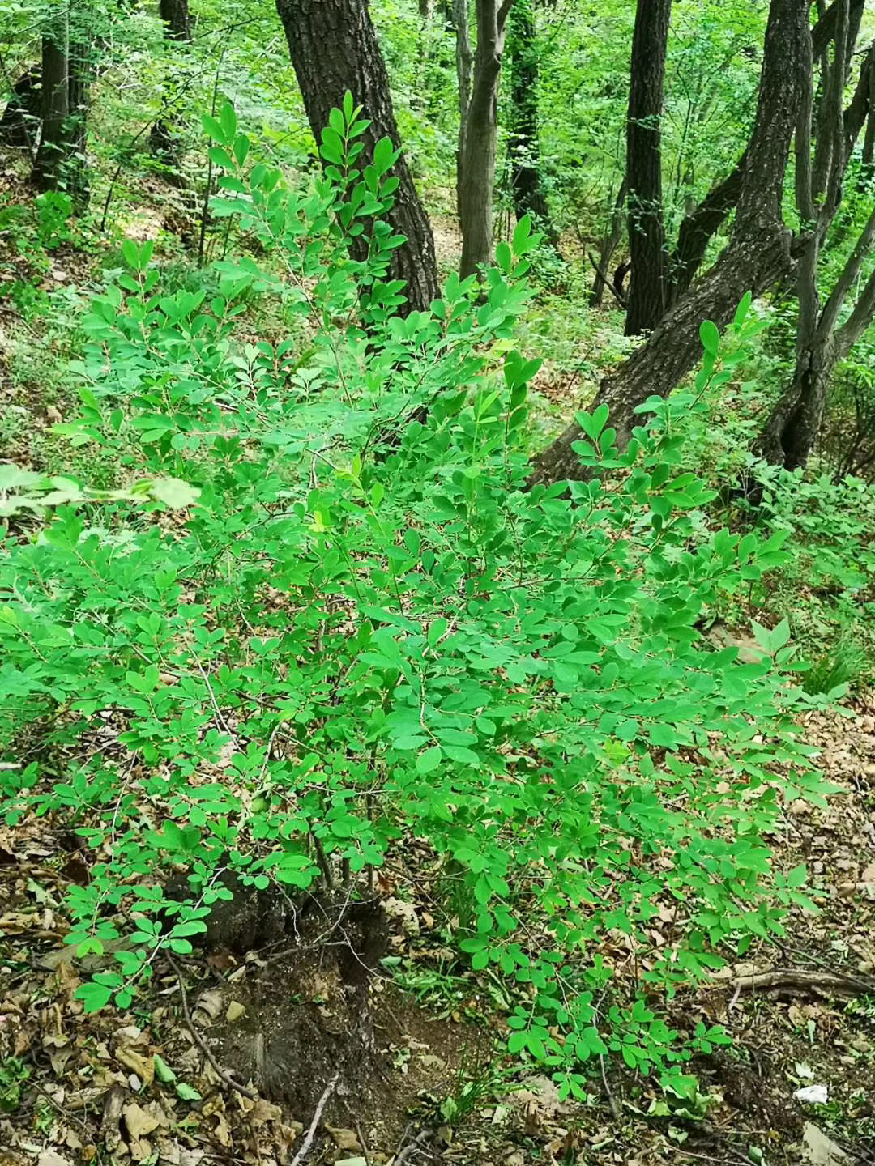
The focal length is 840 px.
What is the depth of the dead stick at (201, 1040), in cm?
228.1
